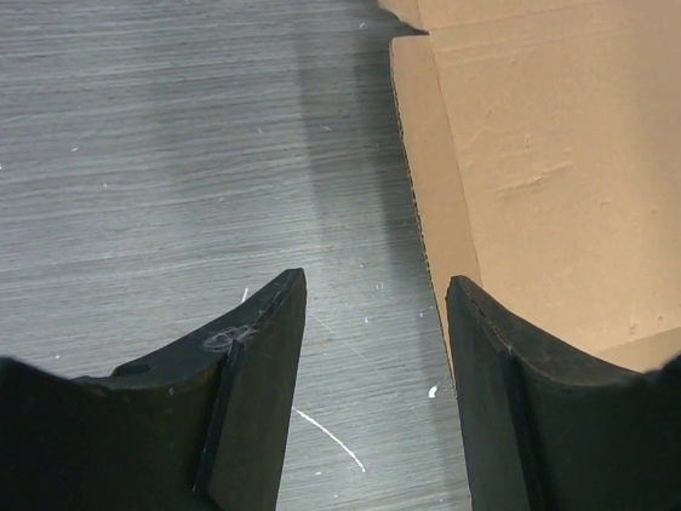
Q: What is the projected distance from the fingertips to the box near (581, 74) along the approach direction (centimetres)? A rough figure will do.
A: 16 centimetres
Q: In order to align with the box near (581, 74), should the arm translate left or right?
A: right
